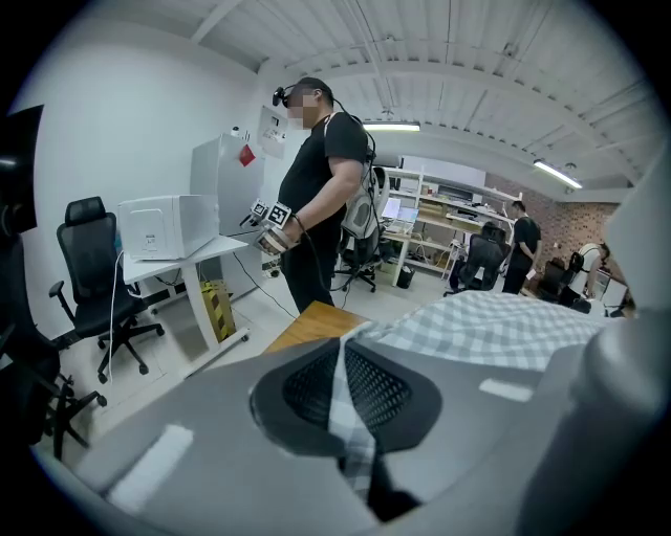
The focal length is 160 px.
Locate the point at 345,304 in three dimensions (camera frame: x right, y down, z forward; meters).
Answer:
(0.086, 0.477, 1.794)

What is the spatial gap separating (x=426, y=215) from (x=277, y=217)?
317.3 centimetres

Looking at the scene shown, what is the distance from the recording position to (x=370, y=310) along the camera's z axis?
1740 millimetres

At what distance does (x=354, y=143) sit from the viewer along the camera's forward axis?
1.689 feet

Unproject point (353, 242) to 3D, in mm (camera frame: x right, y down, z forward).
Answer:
(193, -253, 1922)

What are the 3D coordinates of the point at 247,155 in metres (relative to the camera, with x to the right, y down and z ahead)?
(-0.816, -0.977, 1.162)

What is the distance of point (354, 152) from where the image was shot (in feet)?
1.70

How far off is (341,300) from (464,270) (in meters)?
1.73

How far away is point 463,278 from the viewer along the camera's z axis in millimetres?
1813

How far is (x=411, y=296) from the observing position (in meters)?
2.11

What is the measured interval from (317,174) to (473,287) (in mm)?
2285

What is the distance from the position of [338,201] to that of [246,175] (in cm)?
125.5

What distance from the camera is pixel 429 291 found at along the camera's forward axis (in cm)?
230.6

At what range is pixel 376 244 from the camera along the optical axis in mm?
1951

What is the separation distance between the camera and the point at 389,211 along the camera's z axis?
2729 mm

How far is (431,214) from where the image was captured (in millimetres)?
2798
